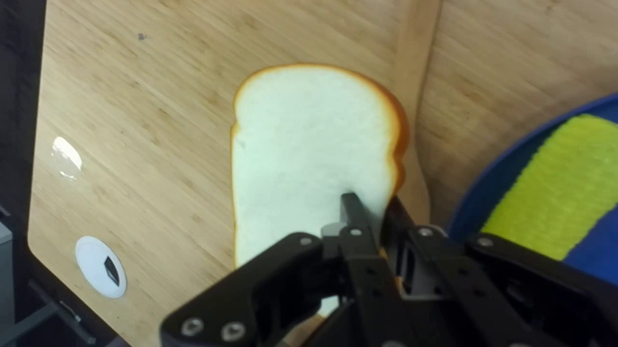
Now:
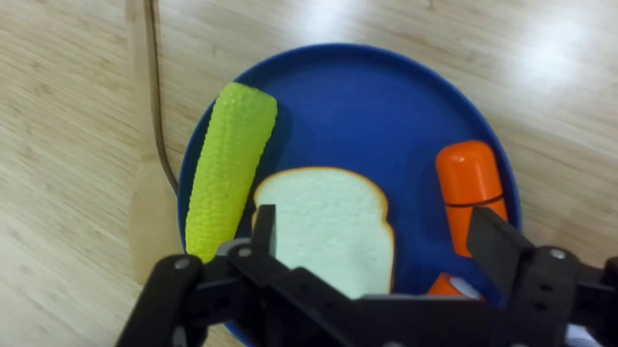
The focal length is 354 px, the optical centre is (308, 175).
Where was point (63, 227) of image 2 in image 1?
hidden
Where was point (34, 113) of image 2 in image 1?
[231, 57]
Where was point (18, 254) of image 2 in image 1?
[190, 203]
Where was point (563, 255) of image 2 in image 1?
on the gripper
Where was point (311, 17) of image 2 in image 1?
out of view
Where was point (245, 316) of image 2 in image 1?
on the gripper
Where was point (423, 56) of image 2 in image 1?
out of view
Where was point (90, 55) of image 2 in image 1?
out of view
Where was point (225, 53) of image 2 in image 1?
[561, 24]
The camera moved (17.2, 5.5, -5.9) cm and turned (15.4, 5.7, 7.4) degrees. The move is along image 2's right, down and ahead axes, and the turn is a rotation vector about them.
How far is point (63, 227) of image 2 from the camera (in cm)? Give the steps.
Same point in image 1: hidden, so can't triangulate
Estimated depth ~ 36.0 cm
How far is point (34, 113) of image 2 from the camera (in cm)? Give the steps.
Same point in image 1: (231, 57)
Lens distortion: small
Without the rotation = (231, 57) rotated by (-15.4, -5.7, -7.4) degrees = (189, 167)
Disparity in x = 189 - 34 = 155 px
Pixels from centre = 189 - 308 = -119 px
Depth = (focal length * move right - pixels from centre * move ahead) / disparity = (354 * 17.2 - (-119) * (-5.9)) / 155 = (6088.8 - 702.1) / 155 = 5386.7 / 155 = 34.8 cm
